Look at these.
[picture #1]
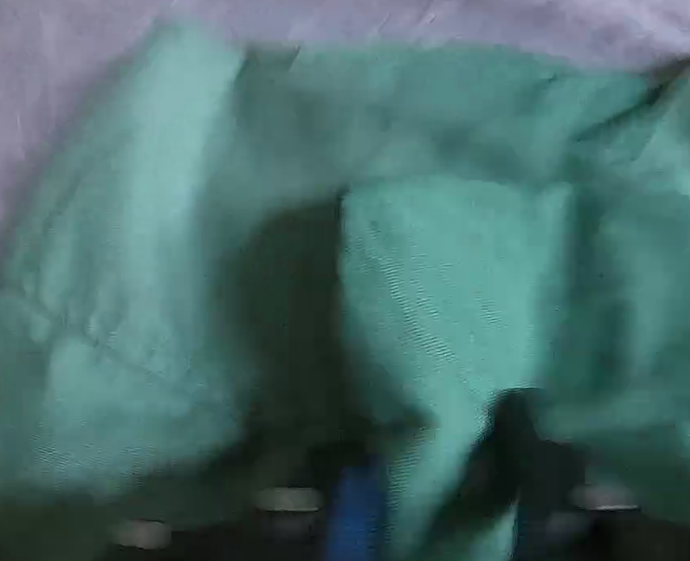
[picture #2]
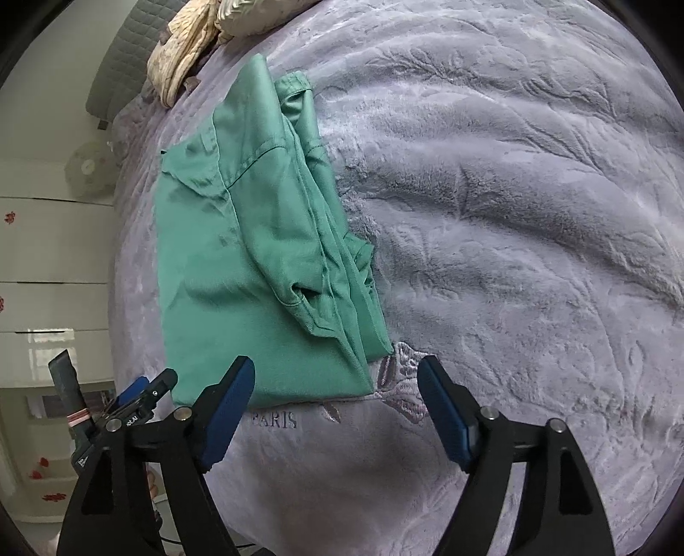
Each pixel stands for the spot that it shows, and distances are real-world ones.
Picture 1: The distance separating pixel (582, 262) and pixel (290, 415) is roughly 0.097 m.
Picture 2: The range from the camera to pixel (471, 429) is 0.065 m.
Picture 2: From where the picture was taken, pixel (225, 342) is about 0.218 m away.
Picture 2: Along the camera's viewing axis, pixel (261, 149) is 0.189 m out.
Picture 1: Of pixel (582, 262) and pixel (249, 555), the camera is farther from pixel (582, 262).
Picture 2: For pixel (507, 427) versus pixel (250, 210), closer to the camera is pixel (507, 427).
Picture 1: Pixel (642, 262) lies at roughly 0.131 m from the camera.
